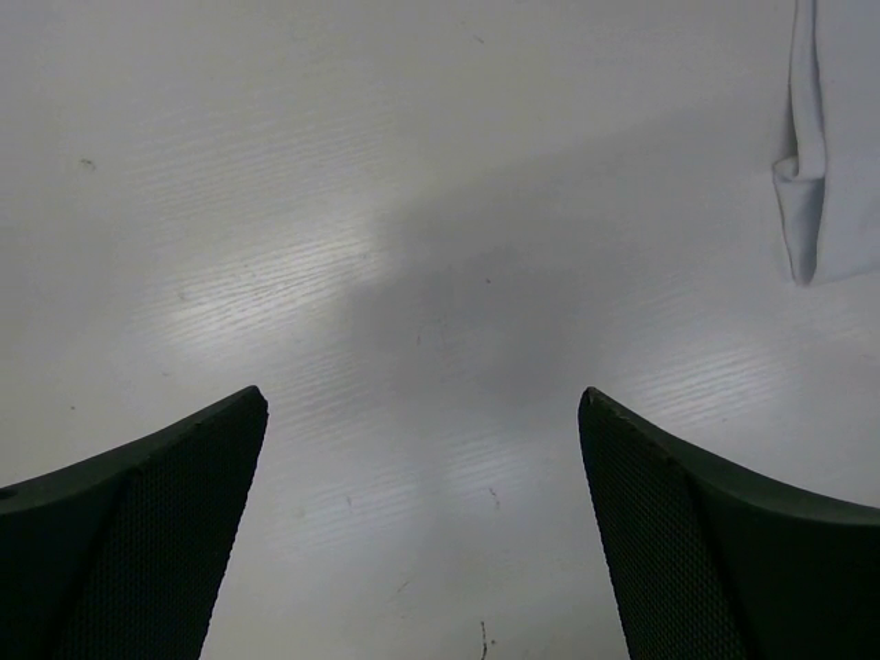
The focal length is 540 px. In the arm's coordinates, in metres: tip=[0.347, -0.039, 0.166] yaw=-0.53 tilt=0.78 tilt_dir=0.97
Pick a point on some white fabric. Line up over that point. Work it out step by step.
White fabric: at (829, 182)
Spot straight below the gripper: (411, 335)
Error right in the image ≈ 0.235 m
Error up in the image ≈ 0.089 m
Image right, in the arm's axes = (cos(yaw), sin(yaw)) = (cos(-0.53), sin(-0.53)) = (0.863, -0.506)
Image up, in the arm's axes = (-sin(yaw), cos(yaw)) = (0.506, 0.863)
Move = error right × image right + error up × image up = 0.235 × (0.863, -0.506) + 0.089 × (0.506, 0.863) = (0.248, -0.042) m
Goal = tip + move = (0.347, -0.039) + (0.248, -0.042) = (0.595, -0.081) m
Distance to move = √(0.248² + (-0.042)²) = 0.252 m
Lined up to begin with (within 0.02 m)? 0.252 ≥ 0.02, so no
